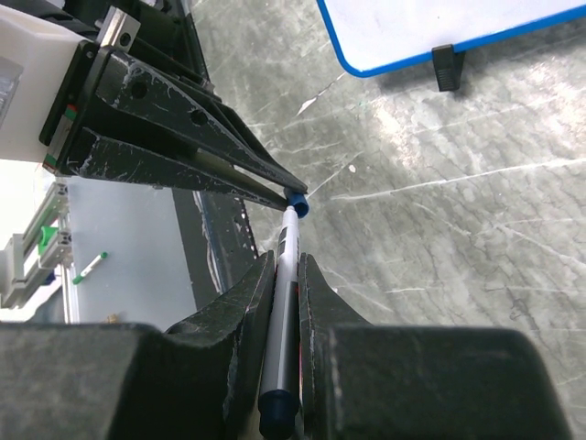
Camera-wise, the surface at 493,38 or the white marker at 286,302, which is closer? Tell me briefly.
The white marker at 286,302, I think.
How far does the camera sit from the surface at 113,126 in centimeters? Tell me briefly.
Approximately 16.4 centimeters.
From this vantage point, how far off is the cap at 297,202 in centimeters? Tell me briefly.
Close to 21.2 centimeters.
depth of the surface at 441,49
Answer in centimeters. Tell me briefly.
23.1 centimeters or so.
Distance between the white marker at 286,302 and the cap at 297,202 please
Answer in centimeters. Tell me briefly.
Best guess: 10.3 centimeters.
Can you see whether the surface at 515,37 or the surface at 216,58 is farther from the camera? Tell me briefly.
The surface at 216,58.
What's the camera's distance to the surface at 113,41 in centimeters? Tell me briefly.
It's 15.4 centimeters away.
